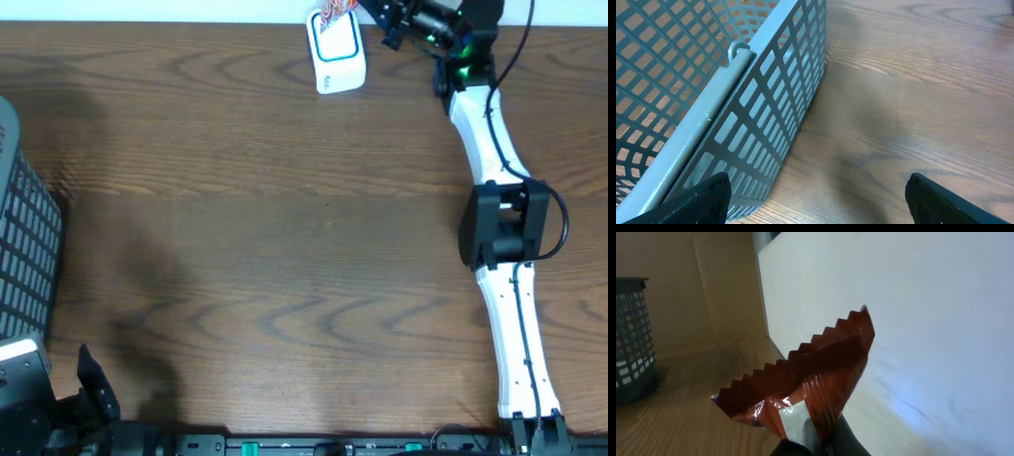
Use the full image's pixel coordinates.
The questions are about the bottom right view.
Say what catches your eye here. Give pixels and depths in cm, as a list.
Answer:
- packet (809, 378): 8.3 cm

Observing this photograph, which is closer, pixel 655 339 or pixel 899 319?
pixel 899 319

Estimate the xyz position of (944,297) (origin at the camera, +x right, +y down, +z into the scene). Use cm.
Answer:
(8.8, -3.1, 13.5)

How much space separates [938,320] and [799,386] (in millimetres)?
116

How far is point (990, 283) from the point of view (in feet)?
0.360

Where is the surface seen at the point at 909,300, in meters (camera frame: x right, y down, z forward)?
(0.077, -0.034, 0.162)

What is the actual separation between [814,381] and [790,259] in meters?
0.401

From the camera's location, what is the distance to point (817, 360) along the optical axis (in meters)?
0.085

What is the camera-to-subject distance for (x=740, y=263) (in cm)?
79.4

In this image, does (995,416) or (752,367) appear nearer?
(995,416)

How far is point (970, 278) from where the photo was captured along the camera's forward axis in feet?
0.389

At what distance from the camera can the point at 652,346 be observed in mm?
581

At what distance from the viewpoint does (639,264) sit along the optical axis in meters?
0.679

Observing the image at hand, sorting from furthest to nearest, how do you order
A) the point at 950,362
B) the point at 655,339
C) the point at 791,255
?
the point at 655,339, the point at 791,255, the point at 950,362

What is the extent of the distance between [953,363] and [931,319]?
34mm

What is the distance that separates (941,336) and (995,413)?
54mm

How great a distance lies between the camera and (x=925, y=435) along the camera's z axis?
0.166 meters

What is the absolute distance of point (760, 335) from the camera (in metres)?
0.908
